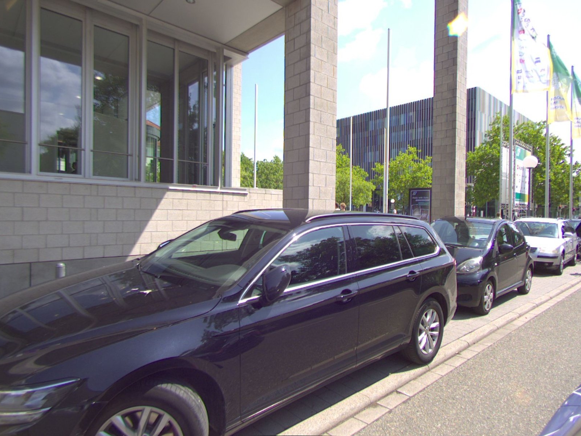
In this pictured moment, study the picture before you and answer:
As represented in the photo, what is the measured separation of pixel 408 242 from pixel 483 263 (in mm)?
2647

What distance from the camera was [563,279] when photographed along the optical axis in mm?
8793

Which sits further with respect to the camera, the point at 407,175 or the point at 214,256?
the point at 407,175

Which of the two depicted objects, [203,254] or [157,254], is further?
[203,254]

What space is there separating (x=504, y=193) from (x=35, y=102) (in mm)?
20704

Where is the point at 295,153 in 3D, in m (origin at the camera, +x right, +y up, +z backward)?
(0.09, 1.02, -5.95)

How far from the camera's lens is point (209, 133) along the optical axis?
7.90 m

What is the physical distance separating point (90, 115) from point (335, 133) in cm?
430

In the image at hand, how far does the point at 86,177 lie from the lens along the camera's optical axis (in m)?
6.35

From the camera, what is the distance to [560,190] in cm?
3454

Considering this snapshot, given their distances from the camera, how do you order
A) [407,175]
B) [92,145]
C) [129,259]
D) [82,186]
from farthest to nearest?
1. [407,175]
2. [92,145]
3. [82,186]
4. [129,259]

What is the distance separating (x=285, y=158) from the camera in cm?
612

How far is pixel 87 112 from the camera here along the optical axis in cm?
632

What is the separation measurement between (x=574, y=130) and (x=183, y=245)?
2477 cm

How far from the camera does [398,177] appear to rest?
1890 inches

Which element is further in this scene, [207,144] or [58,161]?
[207,144]

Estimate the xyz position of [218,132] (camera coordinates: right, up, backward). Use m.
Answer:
(-1.79, 2.06, -8.98)

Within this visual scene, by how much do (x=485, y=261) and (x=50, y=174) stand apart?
7.15 meters

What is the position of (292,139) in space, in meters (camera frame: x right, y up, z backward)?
(0.04, 1.27, -6.01)

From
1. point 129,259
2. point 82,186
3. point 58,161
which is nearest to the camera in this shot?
point 129,259

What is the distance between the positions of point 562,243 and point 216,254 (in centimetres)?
962

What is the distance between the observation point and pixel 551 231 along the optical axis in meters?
11.0

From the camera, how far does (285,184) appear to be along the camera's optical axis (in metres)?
6.14
